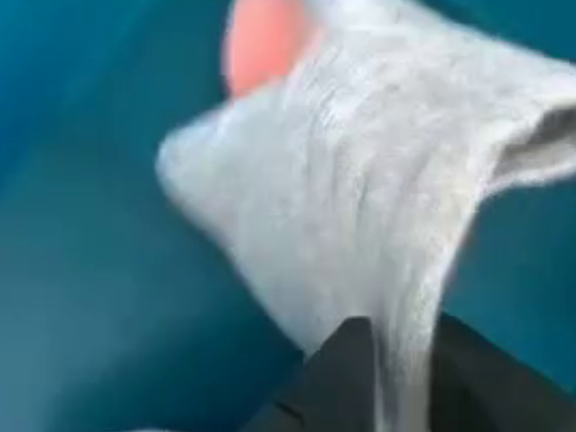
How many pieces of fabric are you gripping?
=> One
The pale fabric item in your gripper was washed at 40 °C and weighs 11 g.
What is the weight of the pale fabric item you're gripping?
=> 11 g
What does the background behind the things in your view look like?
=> It is a plain, blurry blue-teal surface.
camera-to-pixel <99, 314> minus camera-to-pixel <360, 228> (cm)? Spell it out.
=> eight centimetres
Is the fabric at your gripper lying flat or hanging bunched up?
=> Hanging bunched up
